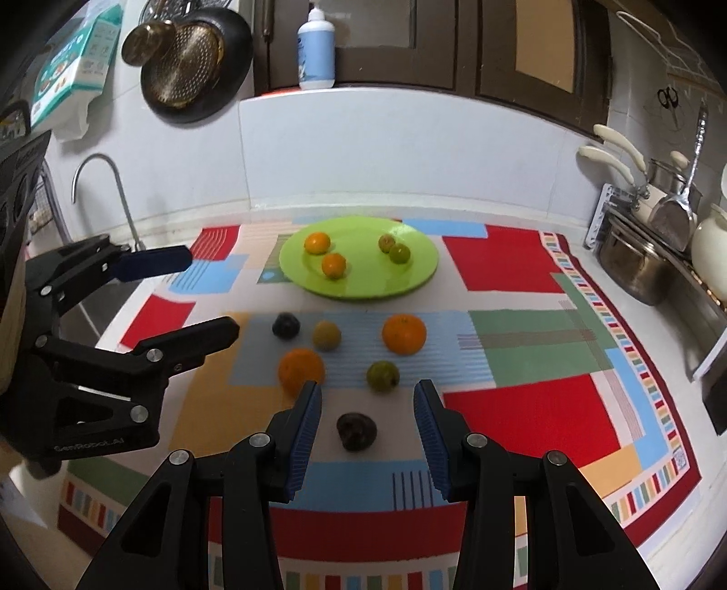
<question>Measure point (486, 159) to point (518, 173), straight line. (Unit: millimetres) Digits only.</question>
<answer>72</answer>
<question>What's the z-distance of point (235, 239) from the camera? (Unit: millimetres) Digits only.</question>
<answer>440</answer>
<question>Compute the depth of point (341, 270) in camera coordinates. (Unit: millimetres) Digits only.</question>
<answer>341</answer>
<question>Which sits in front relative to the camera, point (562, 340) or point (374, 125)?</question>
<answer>point (562, 340)</answer>
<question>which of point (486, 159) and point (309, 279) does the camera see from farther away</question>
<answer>point (486, 159)</answer>
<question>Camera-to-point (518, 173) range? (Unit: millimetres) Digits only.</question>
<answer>419</answer>
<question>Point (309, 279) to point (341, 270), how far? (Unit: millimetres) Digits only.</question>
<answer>41</answer>
